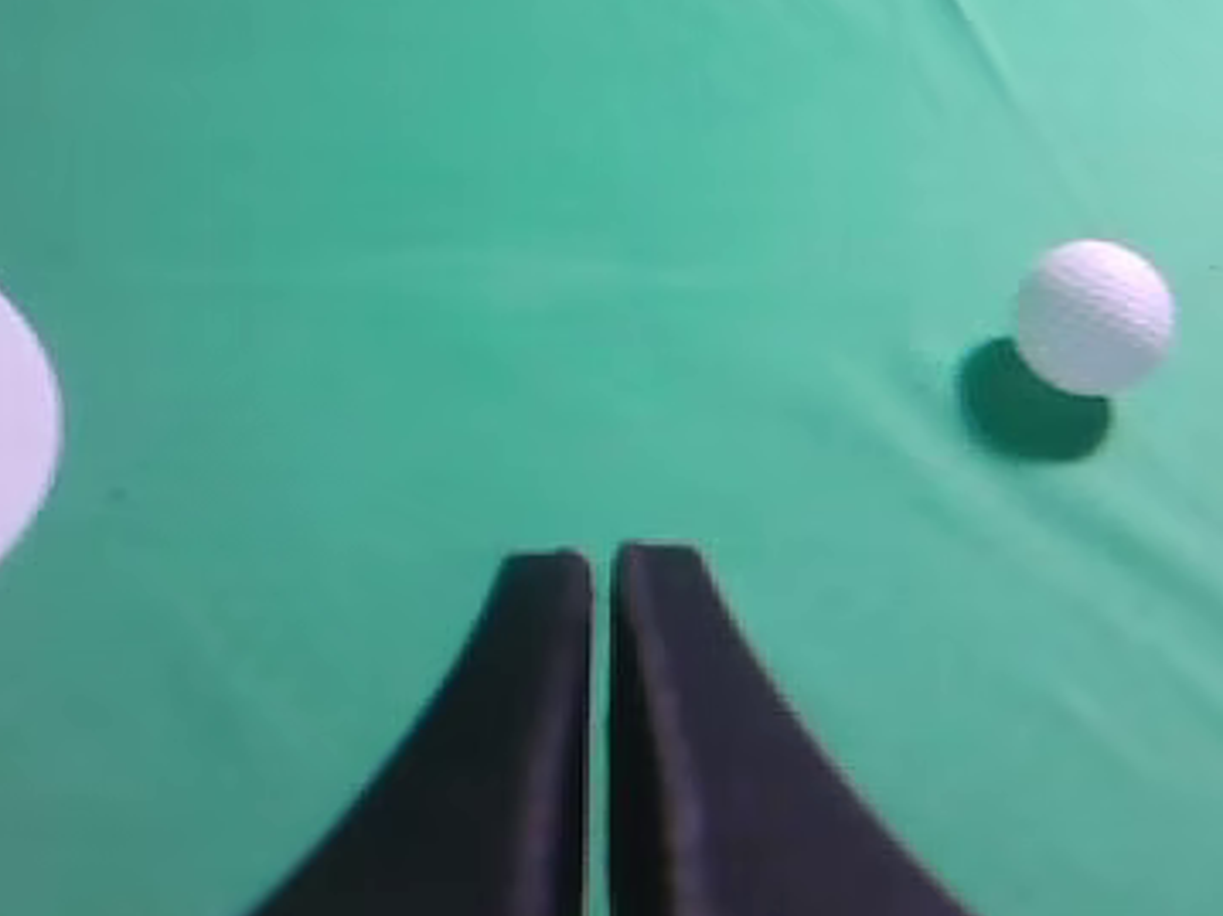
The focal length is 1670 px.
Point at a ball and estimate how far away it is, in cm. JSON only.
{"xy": [1095, 311], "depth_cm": 42.3}
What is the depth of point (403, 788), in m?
0.09
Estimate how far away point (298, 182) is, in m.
0.45
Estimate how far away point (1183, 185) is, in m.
0.53
